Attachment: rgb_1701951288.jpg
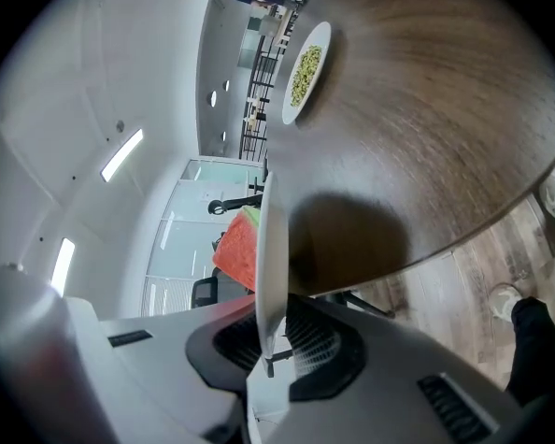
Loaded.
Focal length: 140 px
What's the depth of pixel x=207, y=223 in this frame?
8.5 ft.
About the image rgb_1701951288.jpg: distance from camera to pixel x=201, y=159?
11.6 ft.
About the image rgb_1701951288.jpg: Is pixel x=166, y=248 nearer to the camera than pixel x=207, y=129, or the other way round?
Pixel x=166, y=248.
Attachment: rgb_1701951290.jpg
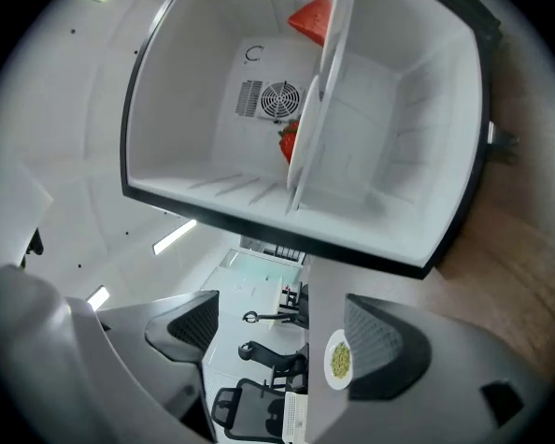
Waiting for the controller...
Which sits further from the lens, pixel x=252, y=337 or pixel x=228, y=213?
Pixel x=252, y=337.
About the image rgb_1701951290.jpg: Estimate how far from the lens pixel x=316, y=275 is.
2.3 ft.
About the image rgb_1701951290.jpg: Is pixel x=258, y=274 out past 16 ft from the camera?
No.
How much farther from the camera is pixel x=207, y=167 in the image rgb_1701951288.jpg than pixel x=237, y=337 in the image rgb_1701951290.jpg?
4.8 ft.
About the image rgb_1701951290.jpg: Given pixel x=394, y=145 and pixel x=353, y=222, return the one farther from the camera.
Pixel x=394, y=145.
